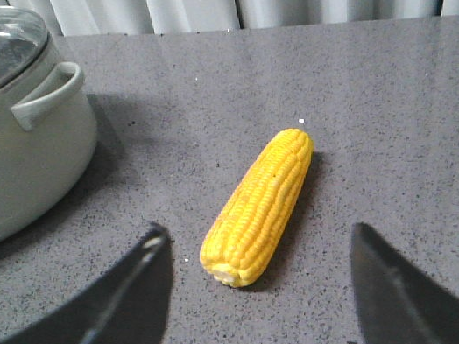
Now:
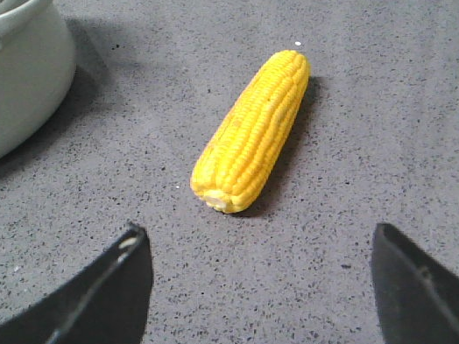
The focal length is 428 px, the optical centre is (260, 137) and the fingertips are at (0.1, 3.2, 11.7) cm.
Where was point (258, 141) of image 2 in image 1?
[265, 215]
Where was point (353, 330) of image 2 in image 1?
out of view
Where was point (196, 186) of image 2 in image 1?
[205, 259]
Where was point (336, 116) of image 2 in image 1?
[339, 191]
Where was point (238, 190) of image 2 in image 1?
[246, 264]
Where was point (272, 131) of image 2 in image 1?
[278, 206]
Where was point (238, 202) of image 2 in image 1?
[245, 276]
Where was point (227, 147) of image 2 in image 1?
[235, 221]
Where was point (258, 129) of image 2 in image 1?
[264, 204]
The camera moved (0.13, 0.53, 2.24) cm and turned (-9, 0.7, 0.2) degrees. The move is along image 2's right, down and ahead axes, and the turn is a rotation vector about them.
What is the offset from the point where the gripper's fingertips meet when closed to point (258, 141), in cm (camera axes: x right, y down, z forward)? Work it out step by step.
In image 1: (265, 215)
Lens distortion: small
Without the rotation = (265, 215) rotated by (9, -0.7, -0.2) degrees = (260, 147)
Shift in y = 147 - 141 = 6 px, too small to triangulate
Depth: about 30.4 cm
Right of the camera = (x - centre x) * depth / focal length = (258 - 260) * 30.4 / 428 = -0.1 cm
Down from the camera = (y - centre y) * depth / focal length = (141 - 137) * 30.4 / 428 = 0.3 cm
Offset = (right, down, depth) - fingertips = (-0.1, 0.3, 30.4) - (0.1, 3.2, 11.7) = (-0.2, -2.9, 18.7) cm
Between the fingers? no
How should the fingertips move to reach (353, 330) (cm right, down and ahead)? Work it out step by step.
In image 1: out of view, so can't triangulate
Depth: about 25.0 cm
Right of the camera: about 5.4 cm
Down from the camera: about 11.1 cm
Offset = (right, down, depth) - fingertips = (5.4, 11.1, 25.0) - (0.1, 3.2, 11.7) = (5.3, 7.9, 13.3) cm
Between the fingers? no
